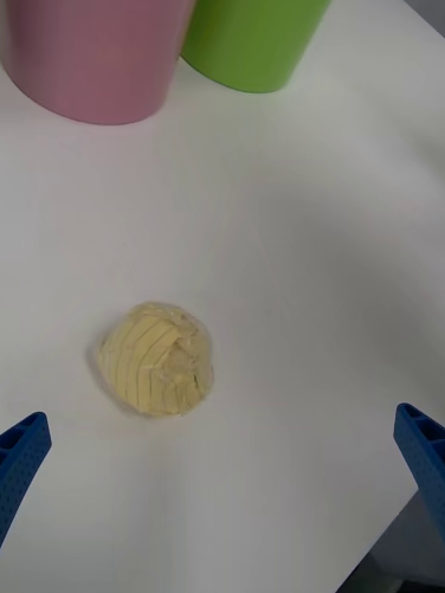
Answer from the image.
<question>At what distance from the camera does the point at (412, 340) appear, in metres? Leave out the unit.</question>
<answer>0.399</answer>
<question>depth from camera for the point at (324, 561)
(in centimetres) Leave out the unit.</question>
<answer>28.6</answer>
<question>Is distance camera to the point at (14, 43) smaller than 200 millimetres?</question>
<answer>no</answer>
